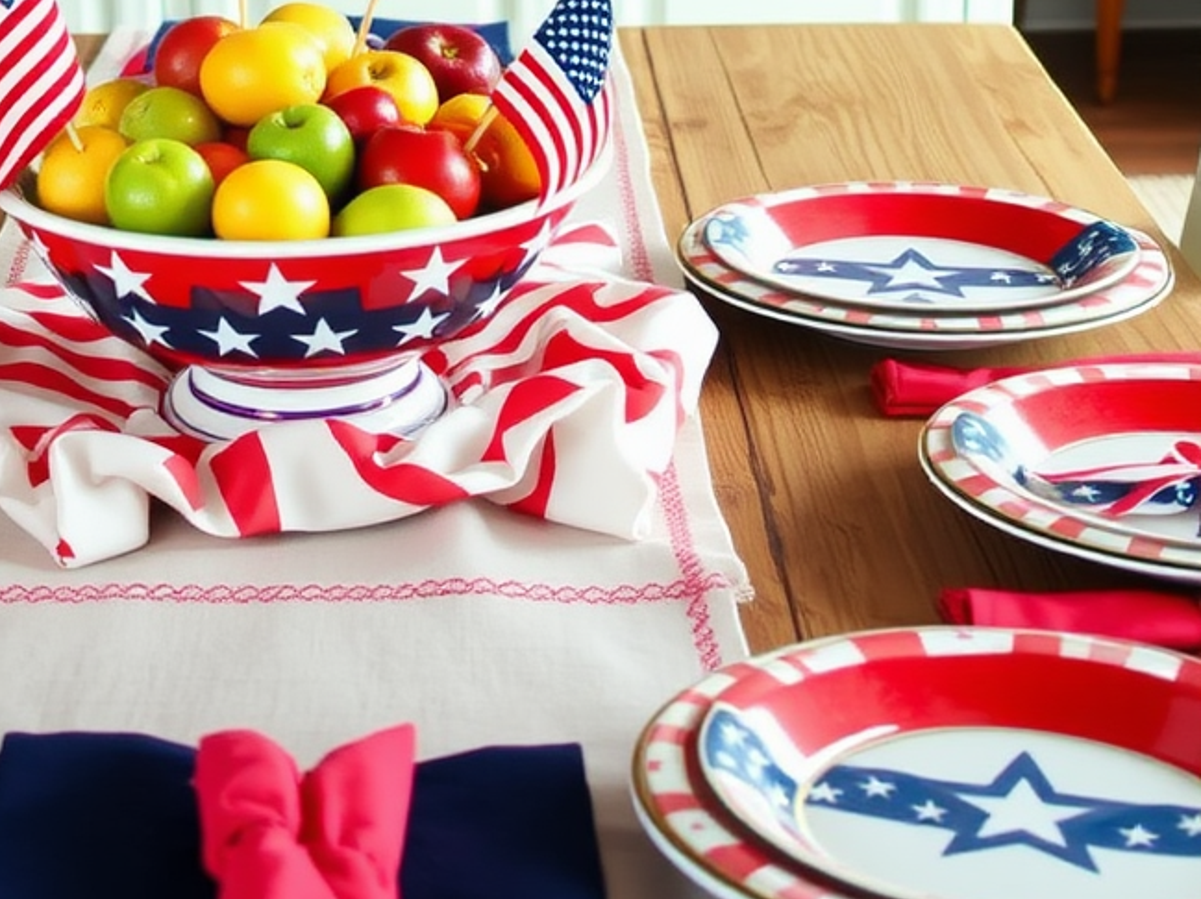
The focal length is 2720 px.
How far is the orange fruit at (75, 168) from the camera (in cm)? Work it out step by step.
Endpoints: (96, 126), (68, 218)
Physical size: about 4.8 cm
Apparent size = sqrt((96 - 68)^2 + (218 - 126)^2) = 96 px
Depth = focal length * physical size / apparent size = 2720 * 4.8 / 96 = 136.0 cm
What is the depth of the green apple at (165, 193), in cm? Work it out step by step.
Endpoints: (105, 187), (214, 187)
Physical size: about 5.3 cm
Apparent size = 214 - 105 = 109 px
Depth = focal length * physical size / apparent size = 2720 * 5.3 / 109 = 132.3 cm
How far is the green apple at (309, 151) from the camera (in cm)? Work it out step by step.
Endpoints: (252, 126), (353, 182)
Physical size: about 5.6 cm
Apparent size = sqrt((353 - 252)^2 + (182 - 126)^2) = 115 px
Depth = focal length * physical size / apparent size = 2720 * 5.6 / 115 = 132.5 cm
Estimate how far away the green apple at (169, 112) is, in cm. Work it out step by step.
Endpoints: (121, 114), (221, 125)
Physical size: about 5.2 cm
Apparent size = sqrt((221 - 121)^2 + (125 - 114)^2) = 101 px
Depth = focal length * physical size / apparent size = 2720 * 5.2 / 101 = 140.0 cm
